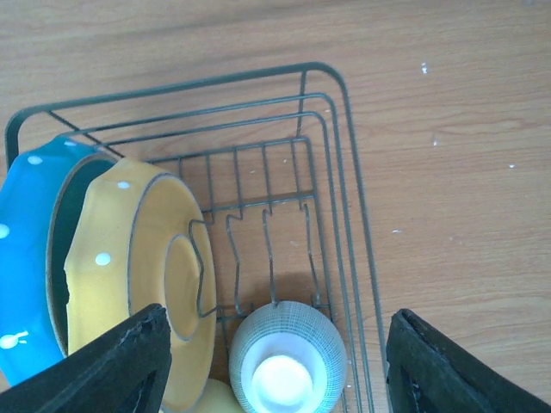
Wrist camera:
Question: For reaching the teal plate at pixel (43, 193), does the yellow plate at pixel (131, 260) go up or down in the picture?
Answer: Up.

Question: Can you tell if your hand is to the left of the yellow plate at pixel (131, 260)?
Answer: No.

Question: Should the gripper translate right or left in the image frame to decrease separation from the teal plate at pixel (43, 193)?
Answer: Left.

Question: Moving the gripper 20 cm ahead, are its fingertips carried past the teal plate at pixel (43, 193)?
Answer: Yes.

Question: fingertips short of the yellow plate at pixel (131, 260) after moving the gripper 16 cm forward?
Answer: No.

